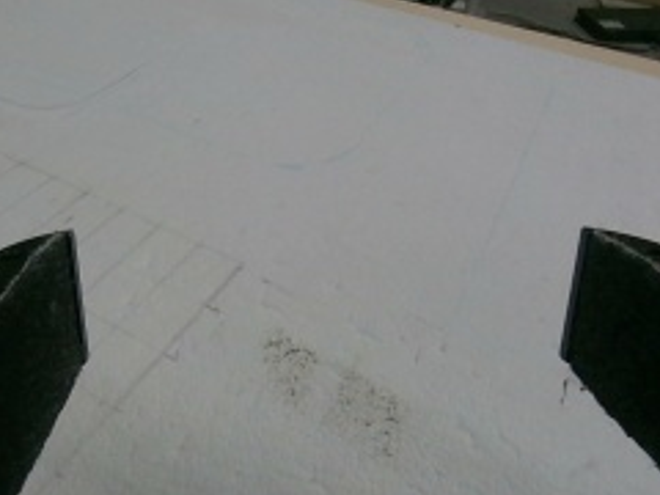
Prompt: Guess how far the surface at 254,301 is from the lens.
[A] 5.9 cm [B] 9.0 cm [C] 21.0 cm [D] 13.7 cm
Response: [C]

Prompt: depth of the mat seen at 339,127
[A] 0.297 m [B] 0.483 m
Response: [A]

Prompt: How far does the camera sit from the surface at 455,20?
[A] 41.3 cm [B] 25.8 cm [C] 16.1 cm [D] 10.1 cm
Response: [A]

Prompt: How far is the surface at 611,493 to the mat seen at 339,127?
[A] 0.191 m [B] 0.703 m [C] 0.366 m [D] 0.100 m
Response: [A]

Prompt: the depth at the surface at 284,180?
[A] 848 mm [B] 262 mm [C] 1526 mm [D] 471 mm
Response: [B]

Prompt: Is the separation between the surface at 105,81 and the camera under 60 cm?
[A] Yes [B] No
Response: [A]

